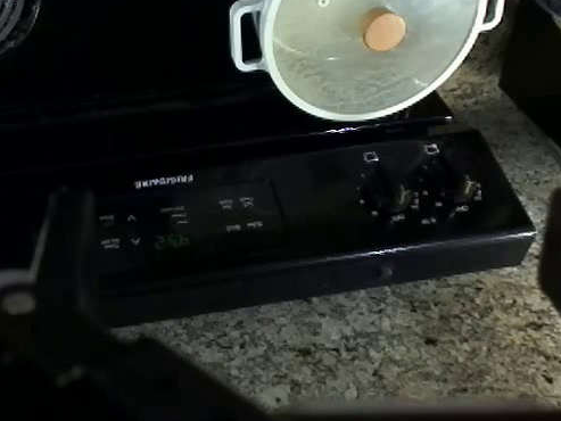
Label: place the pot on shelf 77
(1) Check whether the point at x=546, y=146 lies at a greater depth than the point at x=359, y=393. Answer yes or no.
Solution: Yes
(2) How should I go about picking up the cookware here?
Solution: Hold it by both side handles and keep it level, using oven mitts in case it's hot.
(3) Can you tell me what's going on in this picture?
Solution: A white pot with a clear lid sits on a black stove, whose control panel appears upside down next to a speckled countertop.
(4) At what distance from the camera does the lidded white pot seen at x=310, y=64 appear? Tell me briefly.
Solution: Estimated at 34.6 in.
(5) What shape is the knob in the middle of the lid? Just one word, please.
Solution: Round
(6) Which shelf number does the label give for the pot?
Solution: The label says the pot goes on shelf 77.
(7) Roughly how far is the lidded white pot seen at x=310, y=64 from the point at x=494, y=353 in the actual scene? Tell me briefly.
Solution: Estimated: 14.0 in.
